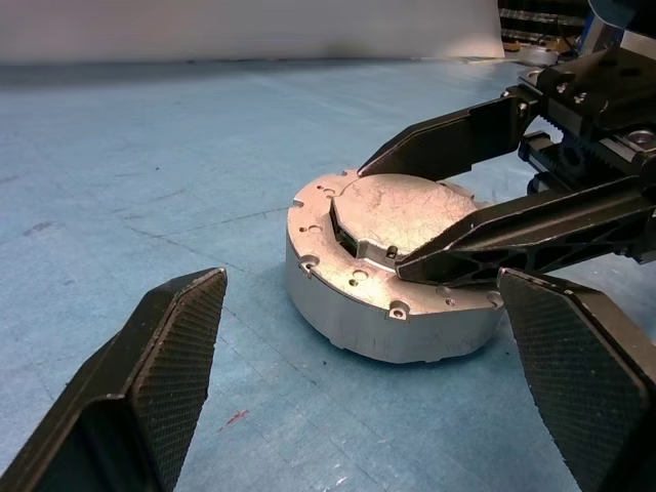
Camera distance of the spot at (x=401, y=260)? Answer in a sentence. From where the picture was taken, the spot at (x=401, y=260) is about 13.5cm away.
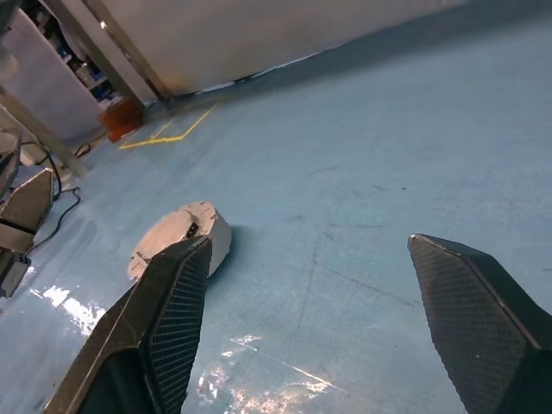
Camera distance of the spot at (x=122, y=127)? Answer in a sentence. From where the picture was taken, the spot at (x=122, y=127) is about 89.4cm away.
